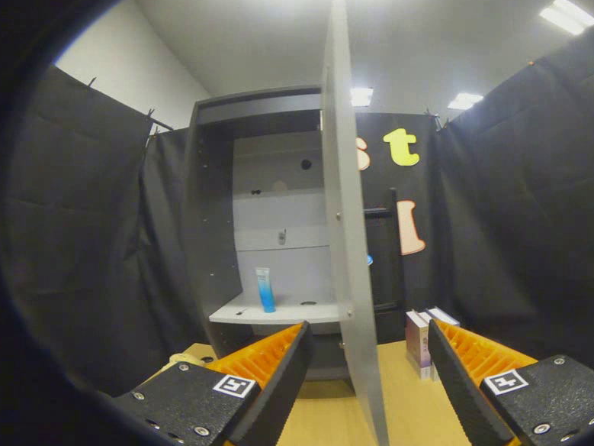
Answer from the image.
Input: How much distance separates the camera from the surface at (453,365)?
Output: Maybe 7.9 centimeters.
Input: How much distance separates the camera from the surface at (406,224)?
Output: Maybe 146.0 centimeters.
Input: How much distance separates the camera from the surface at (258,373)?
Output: Maybe 9.6 centimeters.
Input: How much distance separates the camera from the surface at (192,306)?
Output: Maybe 114.3 centimeters.
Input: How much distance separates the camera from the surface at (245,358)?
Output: Maybe 10.2 centimeters.
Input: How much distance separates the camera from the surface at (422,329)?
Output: Maybe 57.7 centimeters.
